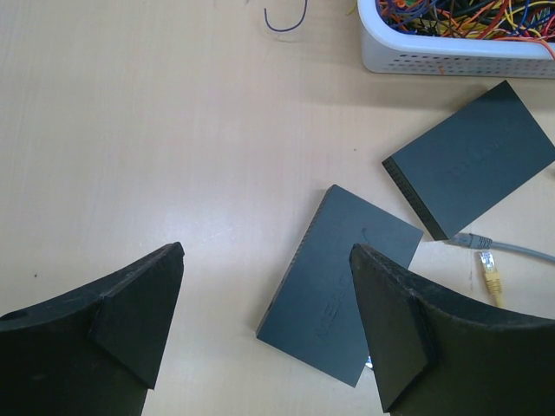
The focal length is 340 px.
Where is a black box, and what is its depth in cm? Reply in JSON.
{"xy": [310, 322], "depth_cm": 30.2}
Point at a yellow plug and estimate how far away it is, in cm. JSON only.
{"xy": [492, 276], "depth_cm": 34.2}
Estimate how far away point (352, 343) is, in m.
0.304
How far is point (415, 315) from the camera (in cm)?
8.0
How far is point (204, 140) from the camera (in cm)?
34.0
